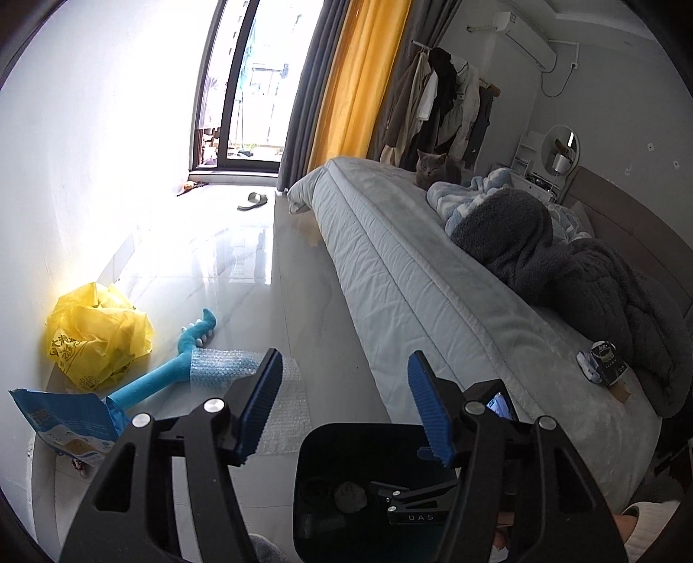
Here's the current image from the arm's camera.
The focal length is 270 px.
Report the depth value at the glossy pale tiled floor seen at (260,277). Give it in cm. Answer: 99.7cm.
The quilted grey-white cover seen at (416,277) or point (468,87): which one is farther away from the camera? Answer: Point (468,87).
Kindly provide the distance between the quilted grey-white cover seen at (416,277) and the glossy pale tiled floor seen at (260,277). Give it in cm. Answer: 70.4cm.
What depth does the camera see point (500,287) at? Give it in cm. Answer: 39.7cm.
does point (299,128) exceed 300cm in distance from the camera
Reply YES or NO. Answer: NO.
How much further from the camera does point (278,101) appear to be than point (331,159)? Give it in cm. Answer: 58.6cm.
